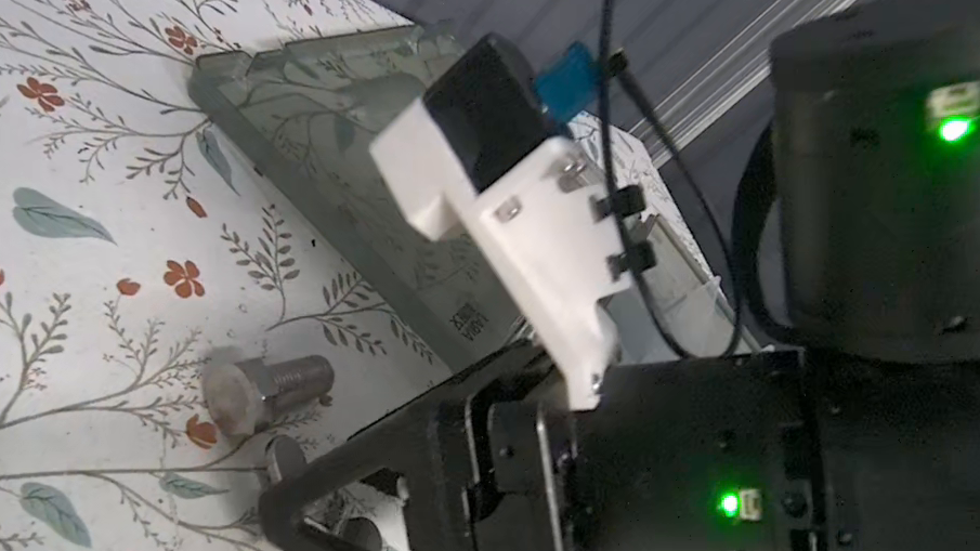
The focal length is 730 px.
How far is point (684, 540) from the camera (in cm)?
18.7
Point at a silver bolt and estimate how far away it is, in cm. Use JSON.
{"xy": [248, 392], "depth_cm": 24.4}
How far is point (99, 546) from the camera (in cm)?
20.9
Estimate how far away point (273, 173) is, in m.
0.325
